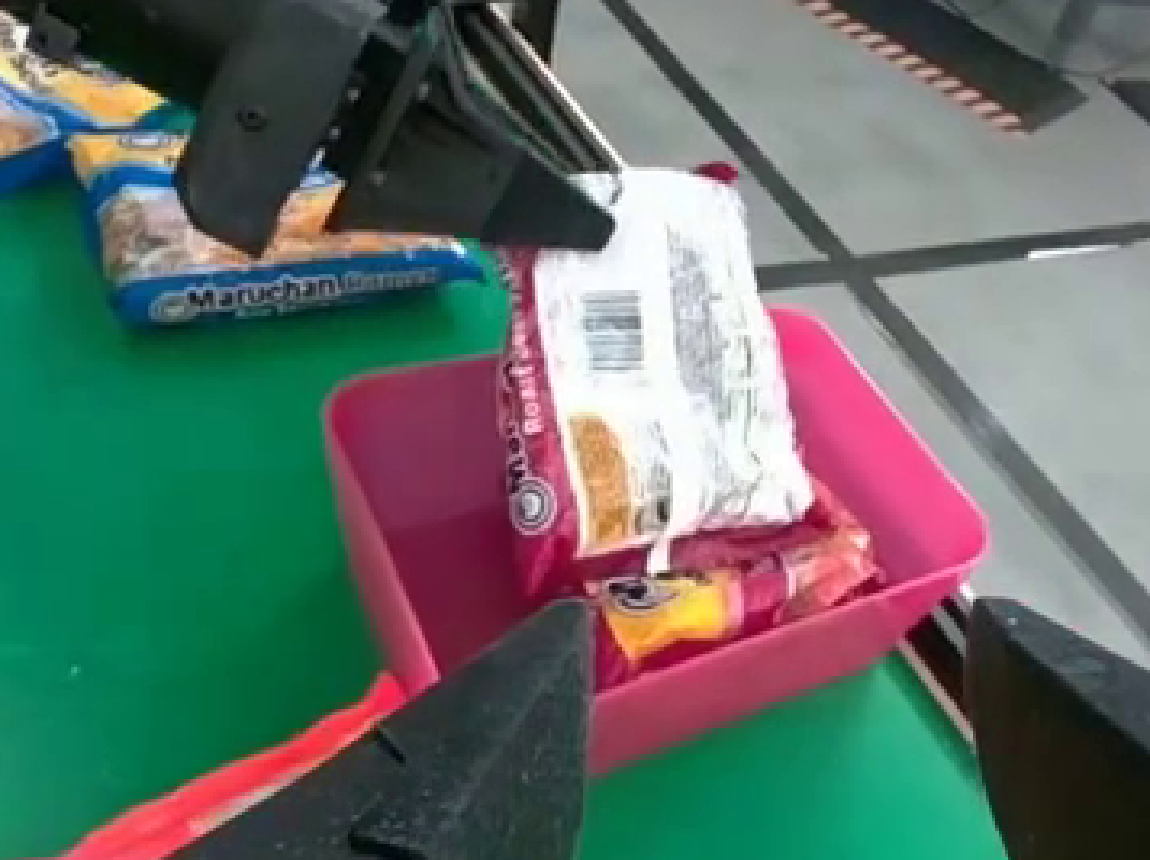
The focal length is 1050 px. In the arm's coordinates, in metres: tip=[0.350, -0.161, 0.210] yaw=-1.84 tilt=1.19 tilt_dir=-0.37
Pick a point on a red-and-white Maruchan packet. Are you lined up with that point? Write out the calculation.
Red-and-white Maruchan packet: at (665, 388)
Spot straight below the gripper: below the image
Gap right in the image ~ 0.004 m
Gap up in the image ~ 0.182 m
Image right, in the arm's axes = (cos(yaw), sin(yaw)) = (cos(-1.84), sin(-1.84)) = (-0.266, -0.964)
Image up, in the arm's axes = (-sin(yaw), cos(yaw)) = (0.964, -0.266)
Move = gap right * image right + gap up * image up = 0.004 * (-0.266, -0.964) + 0.182 * (0.964, -0.266) = (0.174, -0.052) m
Goal = tip + move = (0.350, -0.161) + (0.174, -0.052) = (0.524, -0.213) m
Distance to move = sqrt(0.174**2 + (-0.052)**2) = 0.182 m
Lined up (within 0.02 m)? 0.182 >= 0.02, so no
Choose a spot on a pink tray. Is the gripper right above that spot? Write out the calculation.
Pink tray: at (765, 671)
Spot straight below the gripper: below the image
Gap right in the image ~ 0.047 m
Gap up in the image ~ 0.122 m
Image right, in the arm's axes = (cos(yaw), sin(yaw)) = (cos(-1.84), sin(-1.84)) = (-0.266, -0.964)
Image up, in the arm's axes = (-sin(yaw), cos(yaw)) = (0.964, -0.266)
Move = gap right * image right + gap up * image up = 0.047 * (-0.266, -0.964) + 0.122 * (0.964, -0.266) = (0.105, -0.078) m
Goal = tip + move = (0.350, -0.161) + (0.105, -0.078) = (0.455, -0.239) m
Distance to move = sqrt(0.105**2 + (-0.078)**2) = 0.131 m
Lined up (within 0.02 m)? 0.131 >= 0.02, so no
